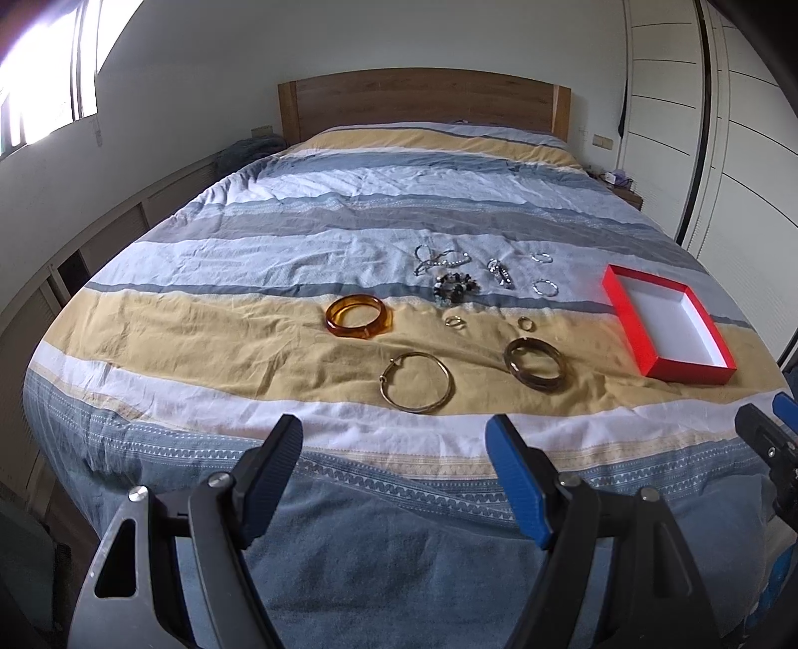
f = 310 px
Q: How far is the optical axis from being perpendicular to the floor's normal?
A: 42°
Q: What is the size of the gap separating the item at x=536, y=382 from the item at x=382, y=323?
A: 137mm
